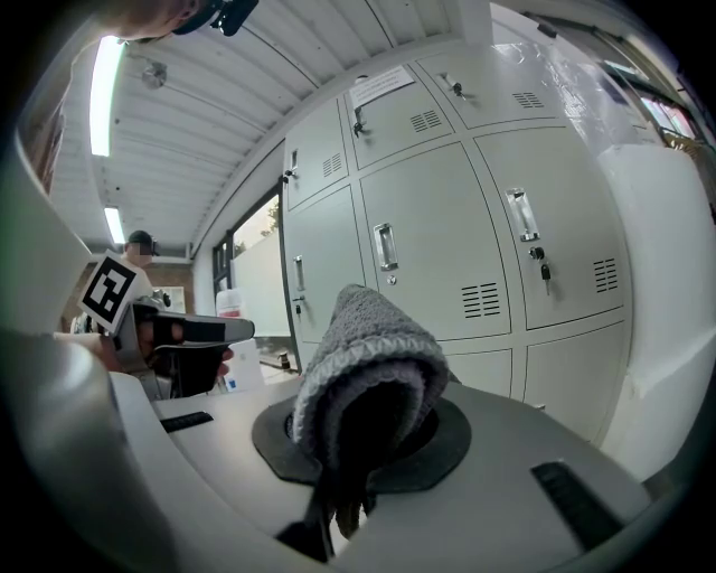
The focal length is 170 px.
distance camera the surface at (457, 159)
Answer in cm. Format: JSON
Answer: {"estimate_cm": 28.6}
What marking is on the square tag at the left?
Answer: It has a black-and-white blocky pattern, like a fiducial marker.
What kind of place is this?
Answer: An indoor room with metal lockers
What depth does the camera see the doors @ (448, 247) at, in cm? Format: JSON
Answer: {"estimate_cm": 30.8}
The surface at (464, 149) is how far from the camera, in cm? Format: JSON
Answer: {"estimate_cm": 27.5}
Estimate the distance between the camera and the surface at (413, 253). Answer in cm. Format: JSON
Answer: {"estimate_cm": 34.3}
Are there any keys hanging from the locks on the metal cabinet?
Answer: Yes, keys are hanging from some of the locks.
